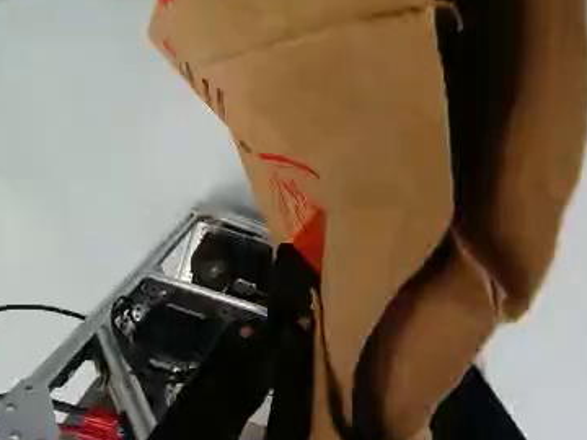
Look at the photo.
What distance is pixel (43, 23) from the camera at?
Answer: 75.3 centimeters
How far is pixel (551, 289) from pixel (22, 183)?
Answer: 118.8 centimeters
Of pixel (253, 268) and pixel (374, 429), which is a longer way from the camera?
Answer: Pixel (253, 268)
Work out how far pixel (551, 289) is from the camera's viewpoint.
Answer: 84.4 centimeters
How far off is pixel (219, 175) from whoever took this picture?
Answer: 83.7 centimeters
